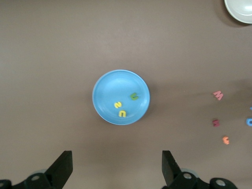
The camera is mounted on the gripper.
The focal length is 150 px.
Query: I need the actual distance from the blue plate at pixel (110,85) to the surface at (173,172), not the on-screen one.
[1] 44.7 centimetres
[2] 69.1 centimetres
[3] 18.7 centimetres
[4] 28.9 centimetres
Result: 1
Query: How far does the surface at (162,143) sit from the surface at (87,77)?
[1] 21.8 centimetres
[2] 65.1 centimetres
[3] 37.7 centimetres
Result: 3
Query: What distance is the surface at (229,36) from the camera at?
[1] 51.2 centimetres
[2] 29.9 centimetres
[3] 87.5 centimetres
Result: 1
